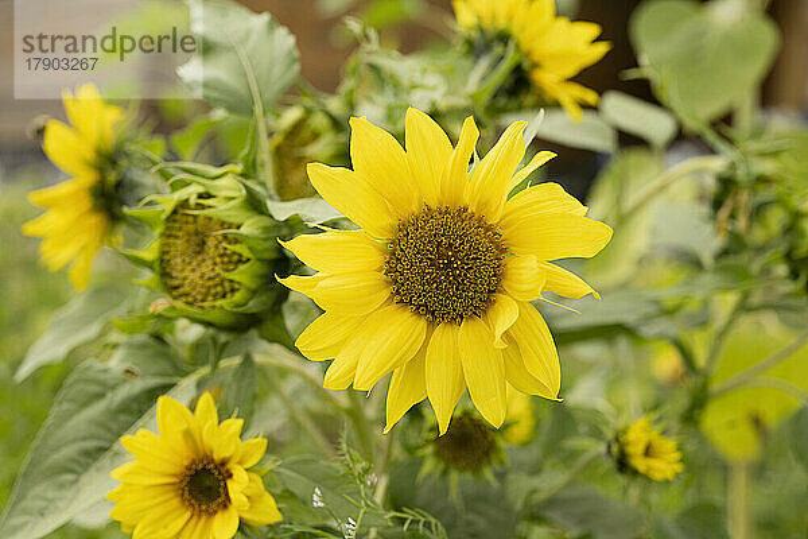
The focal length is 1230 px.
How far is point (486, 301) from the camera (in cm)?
47.2
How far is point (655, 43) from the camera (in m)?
0.805
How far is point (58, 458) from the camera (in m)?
0.531
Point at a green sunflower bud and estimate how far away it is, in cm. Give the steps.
Position in the image: (213, 252)
Edges: (171, 183), (259, 324)
Apparent size = √((259 - 171)² + (324 - 183)²) = 166 px
Physical size ≈ 6.9 cm
Distance = focal length × physical size / apparent size = 1230 × 6.9 / 166 = 51.1 cm
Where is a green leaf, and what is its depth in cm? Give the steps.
Position in the image: (73, 328)
Edges: (15, 376), (120, 289)
Apparent size = √((120 - 15)² + (376 - 289)²) = 136 px
Physical size ≈ 7.3 cm
Distance = focal length × physical size / apparent size = 1230 × 7.3 / 136 = 66.0 cm
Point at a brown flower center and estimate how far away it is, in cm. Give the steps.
Position in the image: (446, 263)
Edges: (385, 266), (502, 262)
Apparent size = √((502 - 385)² + (266 - 262)²) = 117 px
Physical size ≈ 4.5 cm
Distance = focal length × physical size / apparent size = 1230 × 4.5 / 117 = 47.3 cm
